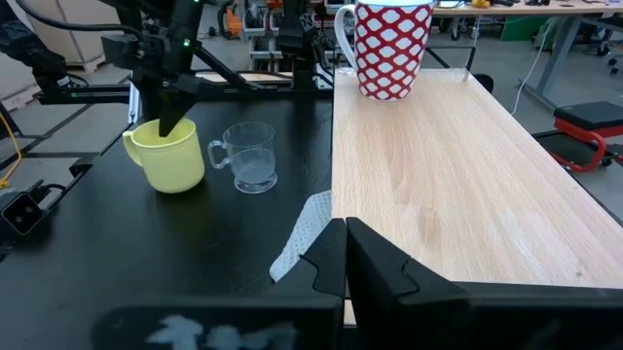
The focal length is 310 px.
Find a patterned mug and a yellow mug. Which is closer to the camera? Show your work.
Patterned mug: pixel (392, 20), depth ≈ 31.0 cm
Yellow mug: pixel (167, 156), depth ≈ 42.9 cm
Compare the depths: 31.0 < 42.9
Closer: patterned mug
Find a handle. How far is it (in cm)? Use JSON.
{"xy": [338, 15], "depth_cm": 36.9}
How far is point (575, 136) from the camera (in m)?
2.117
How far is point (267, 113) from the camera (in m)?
0.691
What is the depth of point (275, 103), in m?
0.728
